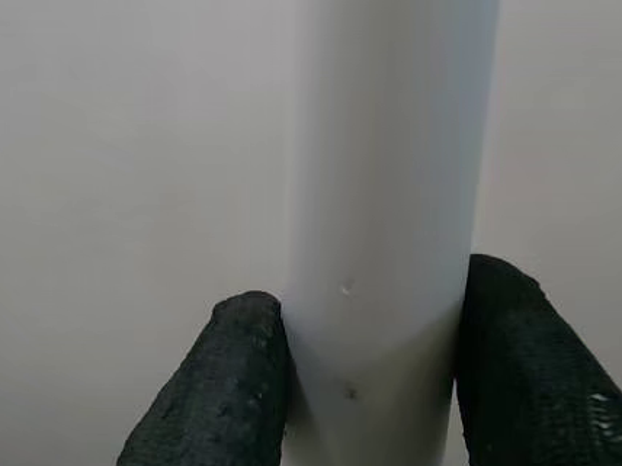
How much distance separates the camera from the spot at <279, 318>? 8.6 cm
depth of the spot at <404, 276> 7.6 cm
What distance separates the spot at <343, 55> from the camera? 7.1 cm
what depth is the spot at <419, 170> at 7.3 cm
